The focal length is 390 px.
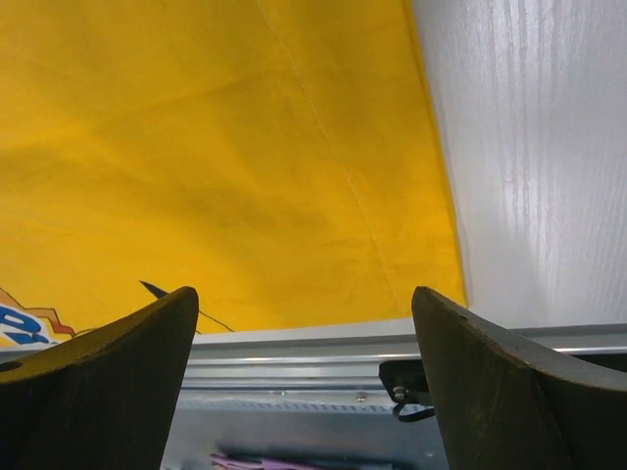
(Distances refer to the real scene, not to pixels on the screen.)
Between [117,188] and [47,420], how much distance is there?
0.17 meters

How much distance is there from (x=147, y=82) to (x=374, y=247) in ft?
0.45

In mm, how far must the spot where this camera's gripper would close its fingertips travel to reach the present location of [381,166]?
68

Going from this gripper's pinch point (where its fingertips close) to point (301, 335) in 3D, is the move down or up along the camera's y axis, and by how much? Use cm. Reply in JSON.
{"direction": "down", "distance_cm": 5.9}

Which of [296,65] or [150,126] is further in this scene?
[150,126]

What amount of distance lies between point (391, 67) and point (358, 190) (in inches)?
2.40

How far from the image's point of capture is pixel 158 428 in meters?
0.11

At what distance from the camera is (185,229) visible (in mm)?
226

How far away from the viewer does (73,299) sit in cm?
31.5

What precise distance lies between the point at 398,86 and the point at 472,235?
0.09 meters

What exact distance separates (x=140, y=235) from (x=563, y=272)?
24.9 cm

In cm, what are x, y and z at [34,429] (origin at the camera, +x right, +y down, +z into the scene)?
(-4.5, 3.1, 6.1)

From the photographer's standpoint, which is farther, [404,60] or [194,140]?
[194,140]

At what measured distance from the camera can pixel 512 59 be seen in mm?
134

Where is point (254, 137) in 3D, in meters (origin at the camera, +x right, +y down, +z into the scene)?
(-0.026, -0.045, 0.171)

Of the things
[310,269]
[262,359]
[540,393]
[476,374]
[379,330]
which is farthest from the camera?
[262,359]

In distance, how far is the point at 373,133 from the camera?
6.39 inches

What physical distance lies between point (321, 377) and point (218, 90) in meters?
0.29

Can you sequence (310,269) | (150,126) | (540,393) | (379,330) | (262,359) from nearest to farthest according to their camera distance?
1. (540,393)
2. (150,126)
3. (310,269)
4. (379,330)
5. (262,359)

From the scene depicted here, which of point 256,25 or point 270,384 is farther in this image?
point 270,384

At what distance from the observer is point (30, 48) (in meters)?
0.15

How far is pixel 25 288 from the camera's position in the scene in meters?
0.31

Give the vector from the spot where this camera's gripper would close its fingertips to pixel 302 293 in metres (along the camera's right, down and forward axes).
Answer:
(-0.004, 0.017, 0.111)

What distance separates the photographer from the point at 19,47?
0.505ft

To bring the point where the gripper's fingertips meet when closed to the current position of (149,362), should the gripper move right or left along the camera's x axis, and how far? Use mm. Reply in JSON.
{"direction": "left", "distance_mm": 41}

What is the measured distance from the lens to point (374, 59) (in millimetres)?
139

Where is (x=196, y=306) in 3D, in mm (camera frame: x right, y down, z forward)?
(-45, 26, 147)
